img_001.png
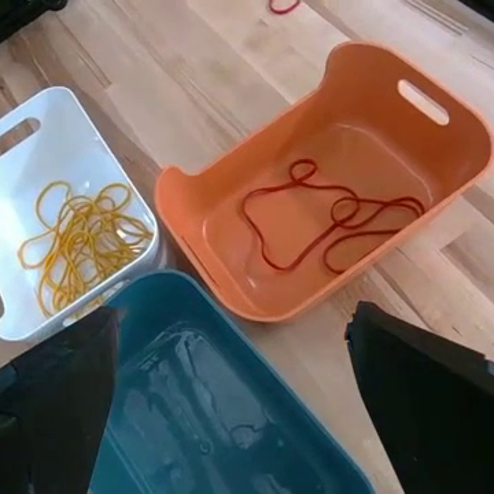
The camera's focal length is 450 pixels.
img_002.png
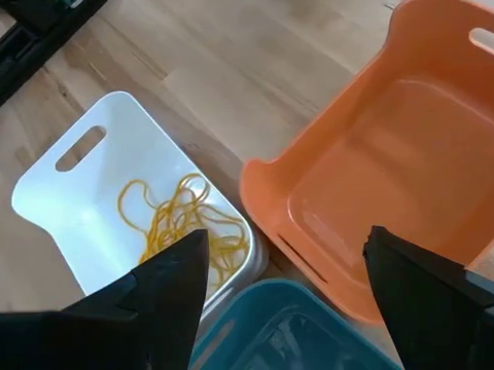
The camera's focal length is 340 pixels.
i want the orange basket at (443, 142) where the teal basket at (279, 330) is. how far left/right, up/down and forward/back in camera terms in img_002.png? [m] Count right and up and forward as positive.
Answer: (-0.137, -0.151, -0.010)
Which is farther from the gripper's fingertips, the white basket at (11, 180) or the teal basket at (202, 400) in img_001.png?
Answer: white basket
